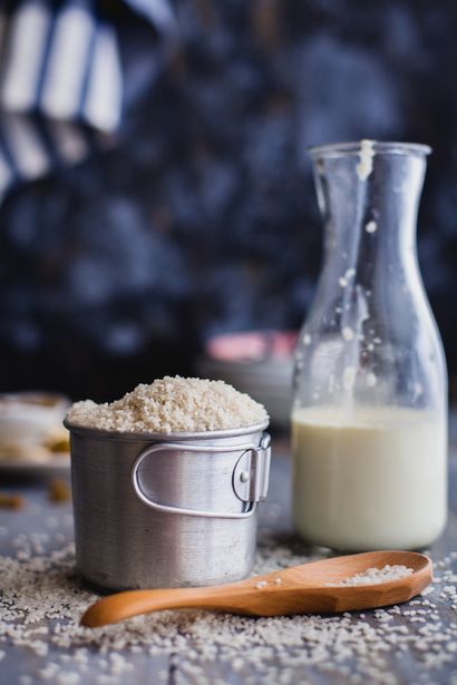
Out of the metal tin cup seen at (167, 506) and the glass carafe seen at (369, 364), closest to the camera is the metal tin cup.
The width across the metal tin cup seen at (167, 506) works out to 8.5 centimetres.
Measured along its longest side, the glass carafe seen at (369, 364) is about 21.1 centimetres.
The real-world width of the glass carafe seen at (369, 364) is close to 7.6 centimetres.
